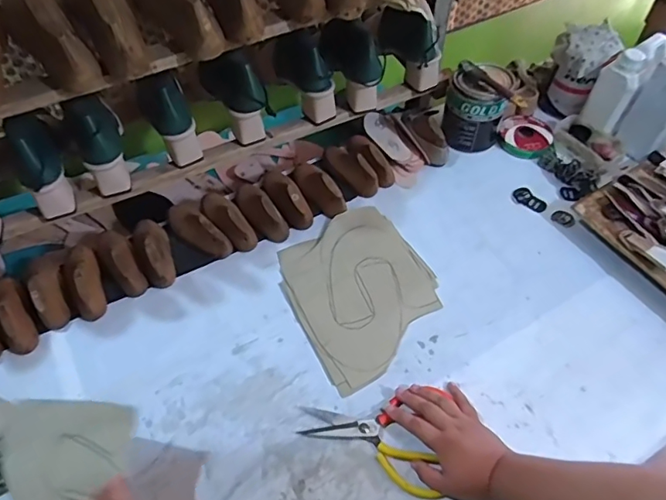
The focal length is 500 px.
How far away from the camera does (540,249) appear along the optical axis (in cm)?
83.1

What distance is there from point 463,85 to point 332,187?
0.301m

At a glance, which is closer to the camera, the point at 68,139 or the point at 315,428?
the point at 315,428

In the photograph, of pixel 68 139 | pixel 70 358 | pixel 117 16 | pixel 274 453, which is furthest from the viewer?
pixel 68 139

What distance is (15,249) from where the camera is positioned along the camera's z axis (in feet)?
3.304

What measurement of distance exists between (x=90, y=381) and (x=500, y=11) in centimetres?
130.6

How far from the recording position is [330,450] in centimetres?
65.4

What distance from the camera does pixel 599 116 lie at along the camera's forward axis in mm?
942

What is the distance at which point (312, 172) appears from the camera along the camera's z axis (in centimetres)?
90.8

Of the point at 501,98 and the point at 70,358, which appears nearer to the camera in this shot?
the point at 70,358

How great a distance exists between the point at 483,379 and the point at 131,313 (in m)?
0.532

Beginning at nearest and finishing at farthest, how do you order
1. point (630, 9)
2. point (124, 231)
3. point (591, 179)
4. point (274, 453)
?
point (274, 453) → point (591, 179) → point (124, 231) → point (630, 9)

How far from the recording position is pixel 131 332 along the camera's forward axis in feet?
2.471

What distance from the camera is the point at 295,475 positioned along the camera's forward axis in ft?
2.096

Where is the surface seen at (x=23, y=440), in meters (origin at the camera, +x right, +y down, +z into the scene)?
(-0.363, 0.223, 0.592)

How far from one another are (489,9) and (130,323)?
3.890 feet

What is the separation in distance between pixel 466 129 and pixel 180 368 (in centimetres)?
64.4

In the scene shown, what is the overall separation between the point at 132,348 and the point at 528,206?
694 millimetres

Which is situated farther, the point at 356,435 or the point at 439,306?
the point at 439,306

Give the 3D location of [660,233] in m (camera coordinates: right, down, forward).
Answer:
(0.511, -0.026, 0.786)

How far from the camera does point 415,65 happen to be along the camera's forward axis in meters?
0.877

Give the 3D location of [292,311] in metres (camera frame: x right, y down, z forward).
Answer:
(-0.063, 0.094, 0.773)

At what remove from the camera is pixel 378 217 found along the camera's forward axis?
86.9 cm
